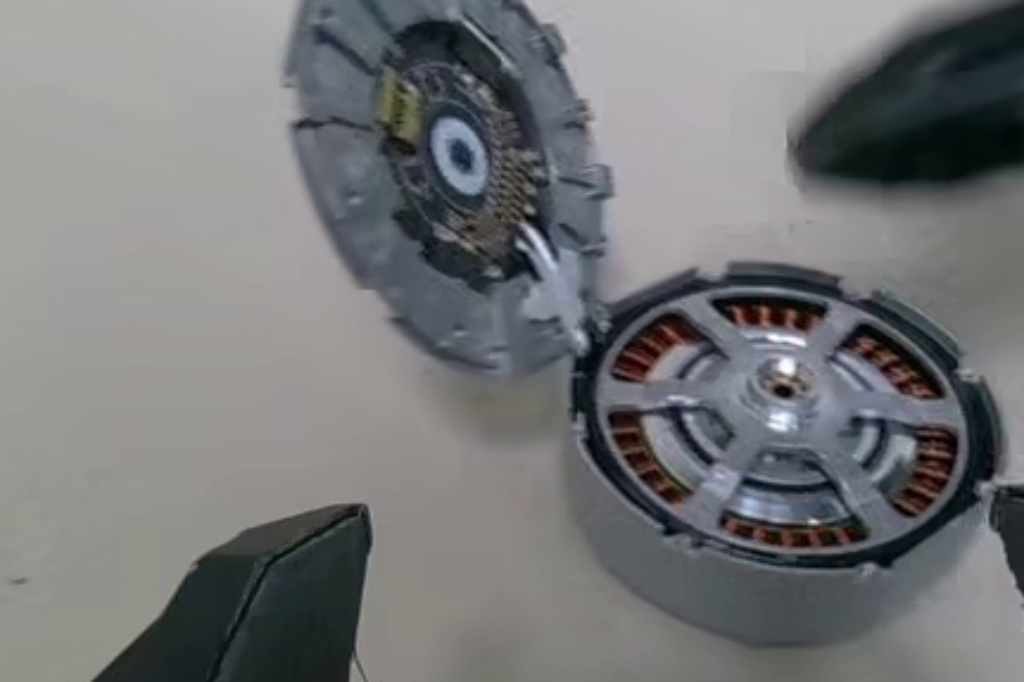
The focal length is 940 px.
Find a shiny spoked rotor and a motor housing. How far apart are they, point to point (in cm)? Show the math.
Shiny spoked rotor: at (780, 402), depth: about 18.0 cm
Motor housing: at (637, 542), depth: about 16.5 cm
Difference in the image plane: about 3.8 cm
Depth difference = 18.0 - 16.5 = 1.5 cm
Total distance = sqrt(difference in the image plane^2 + depth difference^2) = sqrt(3.8^2 + 1.5^2) = 4.1 cm
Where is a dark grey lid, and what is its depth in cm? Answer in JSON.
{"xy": [447, 139], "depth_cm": 17.3}
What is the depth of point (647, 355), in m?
0.19
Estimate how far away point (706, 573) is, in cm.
16.0
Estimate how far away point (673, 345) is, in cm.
19.4
